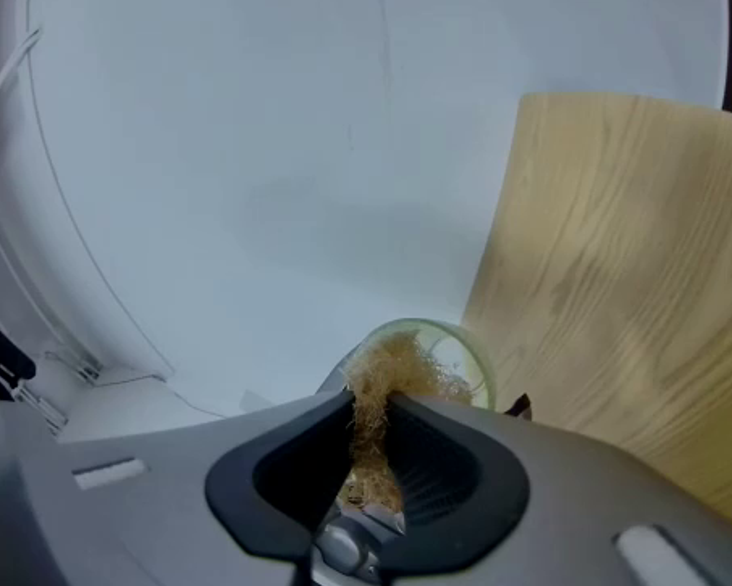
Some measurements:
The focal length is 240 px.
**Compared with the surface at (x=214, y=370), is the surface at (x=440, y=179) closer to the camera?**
Yes

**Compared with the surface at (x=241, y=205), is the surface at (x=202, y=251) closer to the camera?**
No

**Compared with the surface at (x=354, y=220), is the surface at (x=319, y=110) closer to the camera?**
Yes

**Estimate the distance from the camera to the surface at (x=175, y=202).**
50.5 cm

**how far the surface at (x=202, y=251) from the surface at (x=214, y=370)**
74.0 cm

